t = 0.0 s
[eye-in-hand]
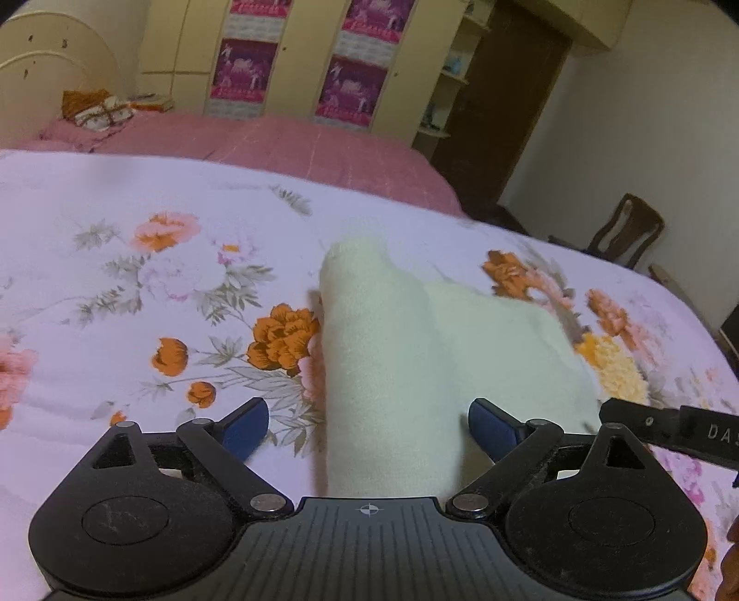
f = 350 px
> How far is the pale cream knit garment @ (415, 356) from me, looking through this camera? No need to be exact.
16 centimetres.
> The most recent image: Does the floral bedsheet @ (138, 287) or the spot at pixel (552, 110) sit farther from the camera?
The spot at pixel (552, 110).
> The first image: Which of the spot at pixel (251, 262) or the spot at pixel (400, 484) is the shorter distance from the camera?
The spot at pixel (400, 484).
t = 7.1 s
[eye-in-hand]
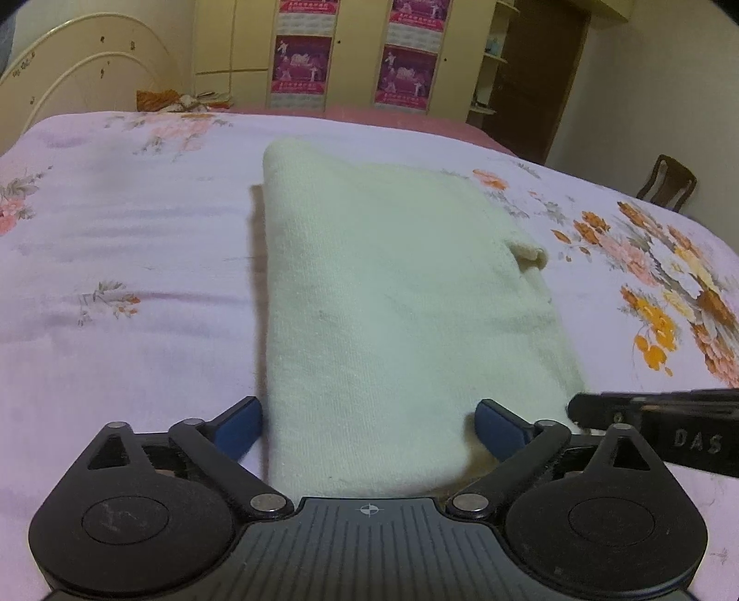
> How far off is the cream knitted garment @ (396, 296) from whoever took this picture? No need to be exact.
17 centimetres.
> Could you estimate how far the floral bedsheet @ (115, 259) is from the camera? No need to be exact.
19 centimetres.
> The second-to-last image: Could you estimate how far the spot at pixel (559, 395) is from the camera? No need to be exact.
18 centimetres.
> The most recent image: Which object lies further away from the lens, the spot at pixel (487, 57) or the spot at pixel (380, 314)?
The spot at pixel (487, 57).
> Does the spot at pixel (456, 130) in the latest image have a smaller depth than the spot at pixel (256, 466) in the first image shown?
No.
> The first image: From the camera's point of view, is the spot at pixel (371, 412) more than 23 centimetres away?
No.
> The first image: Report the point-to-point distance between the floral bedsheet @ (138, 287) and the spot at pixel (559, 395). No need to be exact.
27 centimetres.
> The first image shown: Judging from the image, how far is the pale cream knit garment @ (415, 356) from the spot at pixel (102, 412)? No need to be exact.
16 centimetres.
